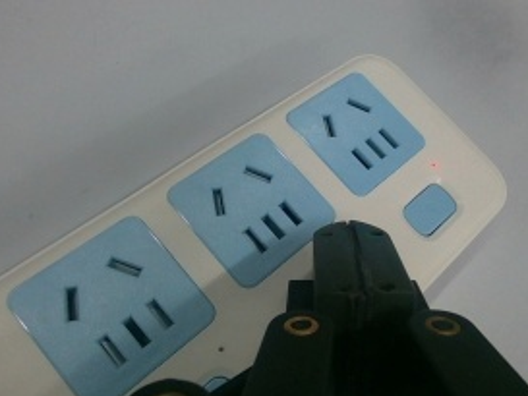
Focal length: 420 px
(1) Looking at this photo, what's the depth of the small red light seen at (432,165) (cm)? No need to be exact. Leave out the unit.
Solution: 13
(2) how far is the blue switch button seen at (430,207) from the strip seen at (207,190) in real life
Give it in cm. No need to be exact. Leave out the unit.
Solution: 7
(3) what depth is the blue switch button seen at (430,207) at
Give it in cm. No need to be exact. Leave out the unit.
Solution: 13
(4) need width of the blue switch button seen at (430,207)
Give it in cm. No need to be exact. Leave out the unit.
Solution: 1
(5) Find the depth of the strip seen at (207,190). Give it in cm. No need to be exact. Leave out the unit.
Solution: 11
